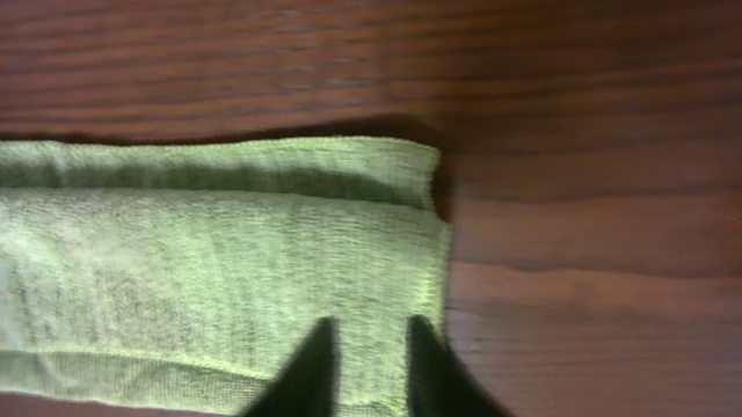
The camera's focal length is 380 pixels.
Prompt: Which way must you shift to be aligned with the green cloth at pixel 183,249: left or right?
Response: My answer: left.

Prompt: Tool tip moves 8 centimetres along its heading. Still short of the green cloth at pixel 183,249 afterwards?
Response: No.

